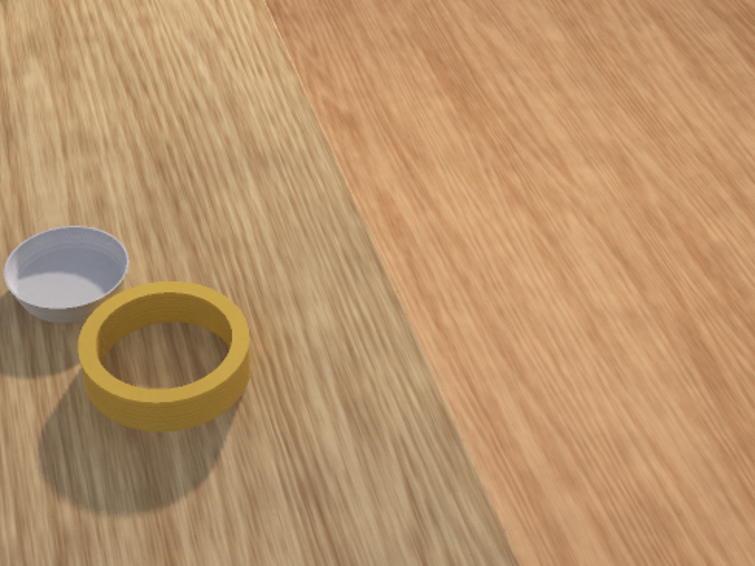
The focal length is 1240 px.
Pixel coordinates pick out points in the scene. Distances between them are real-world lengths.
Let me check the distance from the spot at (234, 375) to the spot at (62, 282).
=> 6 in
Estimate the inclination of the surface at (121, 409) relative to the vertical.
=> 0 degrees
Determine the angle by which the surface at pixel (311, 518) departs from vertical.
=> 90 degrees
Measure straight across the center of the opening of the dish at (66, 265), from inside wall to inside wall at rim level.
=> 3 in
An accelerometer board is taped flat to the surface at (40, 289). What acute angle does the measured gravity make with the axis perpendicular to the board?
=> 0 degrees
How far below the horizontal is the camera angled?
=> 43 degrees
